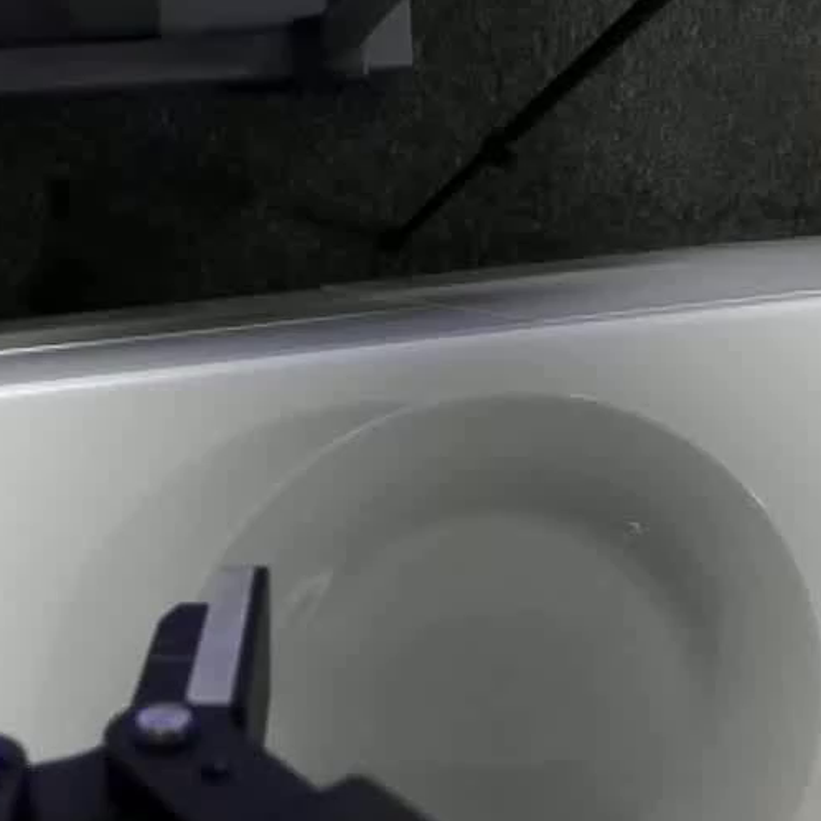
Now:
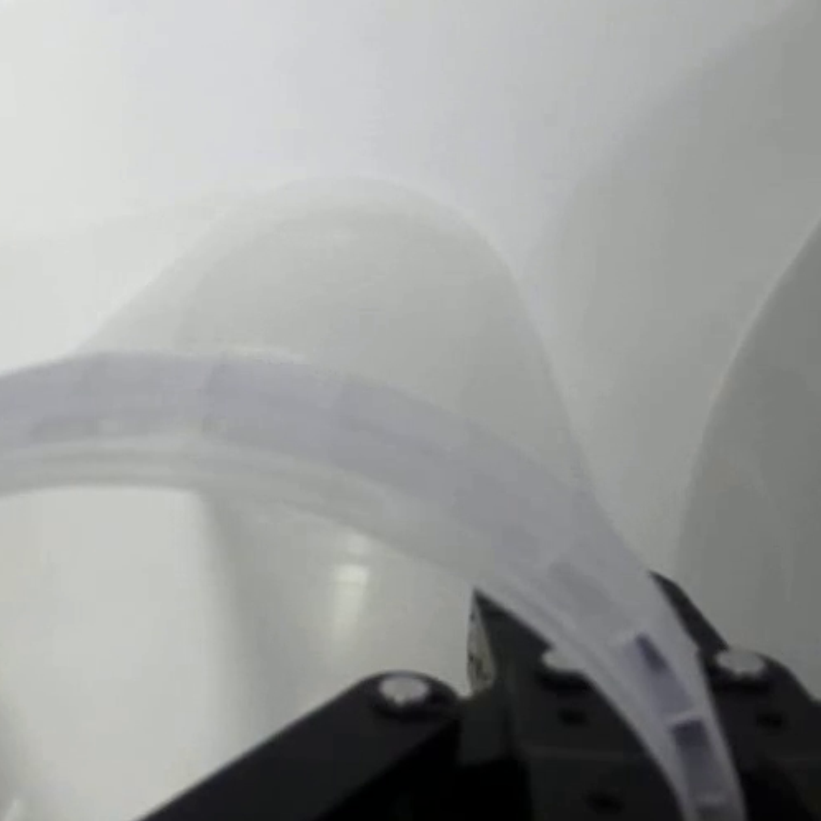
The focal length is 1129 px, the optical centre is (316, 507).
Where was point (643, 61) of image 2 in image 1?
[137, 479]
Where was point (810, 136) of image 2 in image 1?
[224, 518]
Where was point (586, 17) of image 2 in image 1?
[106, 456]
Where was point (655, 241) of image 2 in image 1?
[149, 568]
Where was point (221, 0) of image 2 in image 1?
out of view
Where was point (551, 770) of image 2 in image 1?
on the gripper
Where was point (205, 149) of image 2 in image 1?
out of view
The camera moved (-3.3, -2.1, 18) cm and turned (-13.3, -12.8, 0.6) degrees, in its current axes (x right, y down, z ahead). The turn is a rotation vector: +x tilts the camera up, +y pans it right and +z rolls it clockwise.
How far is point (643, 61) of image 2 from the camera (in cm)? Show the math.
In image 1: (137, 479)
Lens distortion: small
With the camera's turn undone = (137, 479) rotated by (13.3, 12.8, -0.6) degrees = (389, 212)
Shift in x = 389 - 643 = -254 px
Pixels from centre = 389 - 316 = 73 px
Depth = (focal length * move right - pixels from centre * move ahead) / shift = (1129 * (-3.3) - 73 * 18) / (-254) = (-3725.7 - 1314) / (-254) = -5039.7 / (-254) = 19.8 cm
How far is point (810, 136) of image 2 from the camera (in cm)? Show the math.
In image 1: (224, 518)
Lens distortion: small
With the camera's turn undone = (224, 518) rotated by (13.3, 12.8, -0.6) degrees = (478, 249)
Shift in x = 478 - 810 = -332 px
Pixels from centre = 478 - 316 = 162 px
Depth = (focal length * move right - pixels from centre * move ahead) / shift = (1129 * (-3.3) - 162 * 18) / (-332) = (-3725.7 - 2916) / (-332) = -6641.7 / (-332) = 20.0 cm
